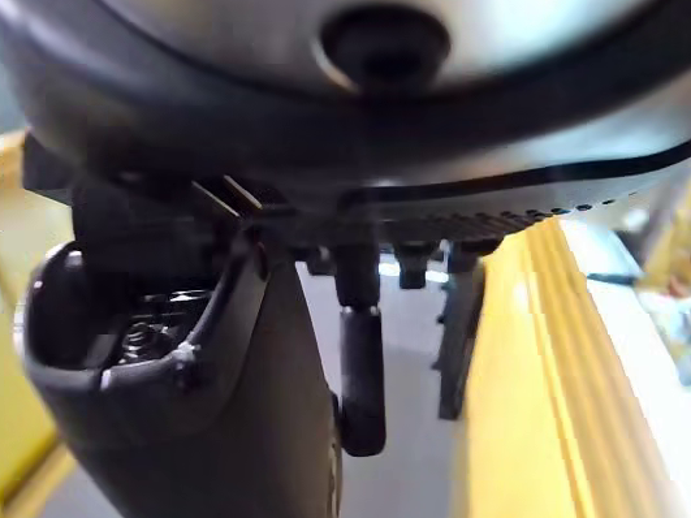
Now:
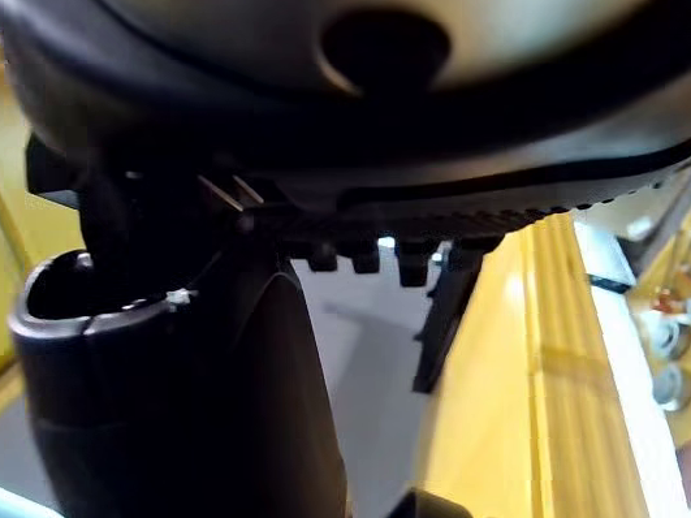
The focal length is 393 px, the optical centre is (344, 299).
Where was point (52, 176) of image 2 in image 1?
on the gripper
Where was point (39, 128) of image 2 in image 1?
on the gripper
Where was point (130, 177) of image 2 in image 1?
on the gripper
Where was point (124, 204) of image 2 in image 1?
on the gripper
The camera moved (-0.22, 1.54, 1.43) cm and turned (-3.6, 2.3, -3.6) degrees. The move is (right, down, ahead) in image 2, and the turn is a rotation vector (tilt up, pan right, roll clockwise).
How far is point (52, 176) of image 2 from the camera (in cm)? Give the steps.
Same point in image 1: it moves with the camera, so can't triangulate
Depth by eye ~ 7.0 cm
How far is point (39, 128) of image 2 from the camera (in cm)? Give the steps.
Same point in image 1: it moves with the camera, so can't triangulate
Depth by eye ~ 5.6 cm
